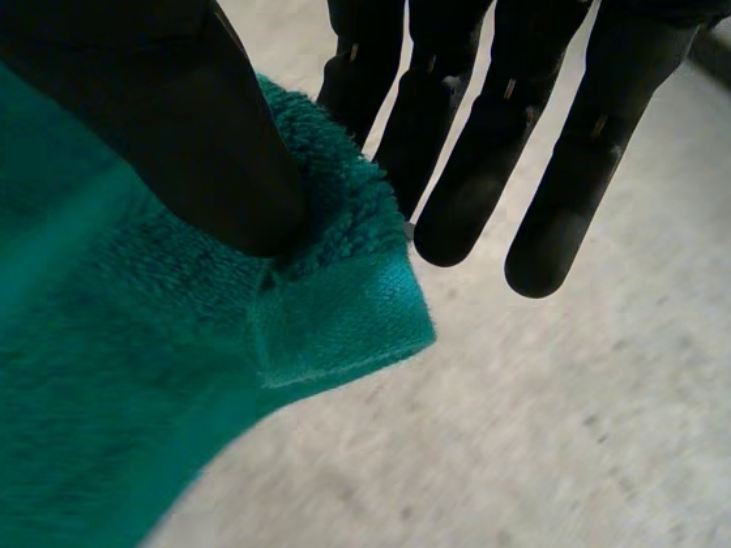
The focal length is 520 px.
How far does point (467, 376) lie from the point of view of this shot? -> Somewhere near 24.2 inches.
Point (392, 488) is how far from the camera? -> Roughly 20.9 inches from the viewpoint.
How far off is point (434, 469) from whoever took this picture? -> Roughly 21.7 inches.
